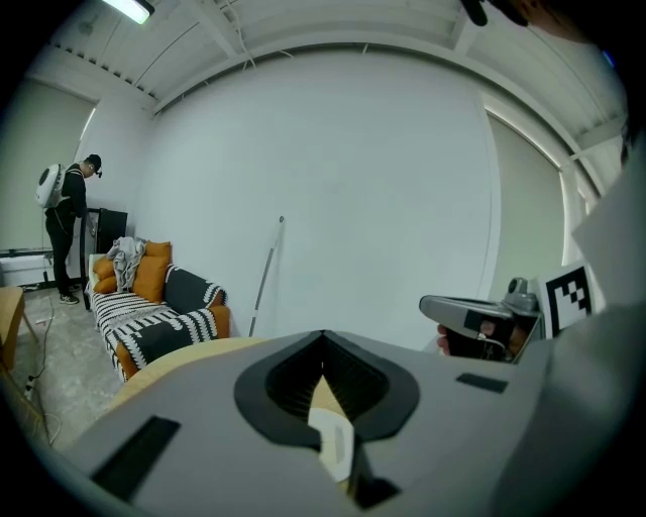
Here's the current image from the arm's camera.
What's the distance from my viewpoint to point x=406, y=342? Tell me briefly.
Point x=406, y=342 has a depth from the camera of 0.700m.
Depth estimate for point x=419, y=156, please. Tell me briefly.
Seen from the camera, point x=419, y=156 lies at a depth of 0.631m.
If you measured straight from point x=443, y=194 to point x=384, y=321 with a ruler, what would you get? Tell me briefly.
The direct distance between point x=443, y=194 and point x=384, y=321 works out to 0.723m.
Checking: how far is point x=384, y=321 from my camera right now? Tell me briefly.
The estimated depth of point x=384, y=321 from the camera is 0.716m.
